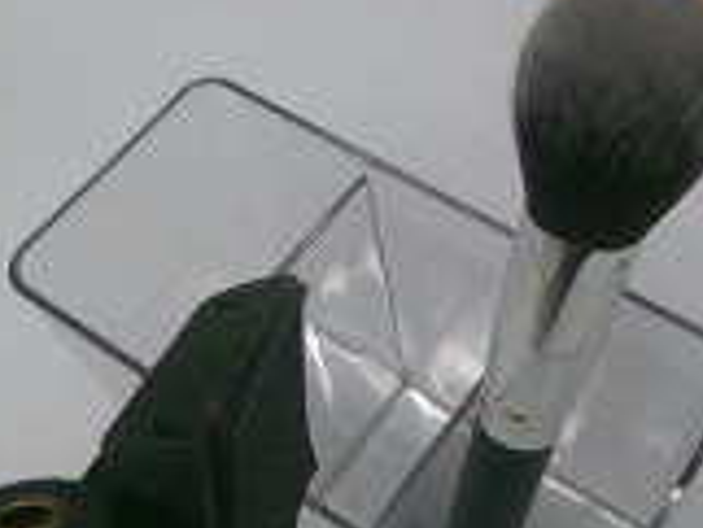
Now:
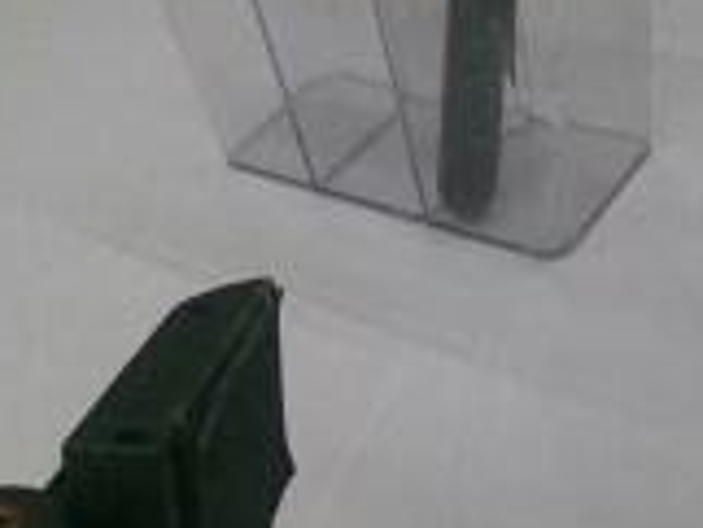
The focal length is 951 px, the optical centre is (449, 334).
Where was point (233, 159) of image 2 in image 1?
hidden
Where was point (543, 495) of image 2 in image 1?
out of view
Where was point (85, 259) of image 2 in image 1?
out of view
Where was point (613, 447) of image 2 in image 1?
out of view
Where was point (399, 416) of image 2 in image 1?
out of view
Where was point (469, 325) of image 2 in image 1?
out of view
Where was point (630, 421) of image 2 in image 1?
out of view
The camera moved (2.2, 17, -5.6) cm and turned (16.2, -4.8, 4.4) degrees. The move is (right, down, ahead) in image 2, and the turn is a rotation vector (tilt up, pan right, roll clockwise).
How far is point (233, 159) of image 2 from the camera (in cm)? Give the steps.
Same point in image 1: hidden, so can't triangulate
Depth ~ 30.1 cm
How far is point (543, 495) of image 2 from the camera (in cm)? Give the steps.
Same point in image 1: out of view, so can't triangulate
Depth ~ 19.8 cm
